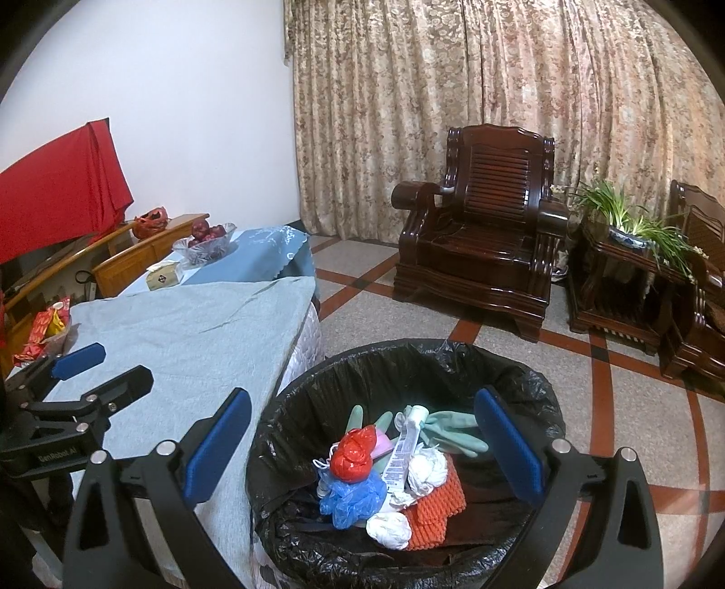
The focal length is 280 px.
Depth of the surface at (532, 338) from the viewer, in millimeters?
1124 millimeters
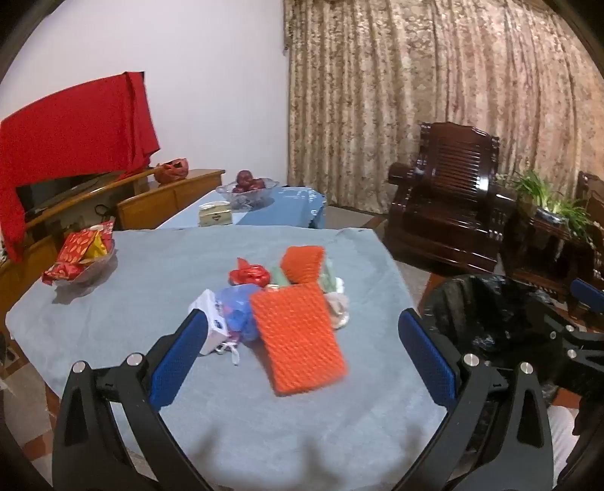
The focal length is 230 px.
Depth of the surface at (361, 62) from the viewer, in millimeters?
1722 millimeters
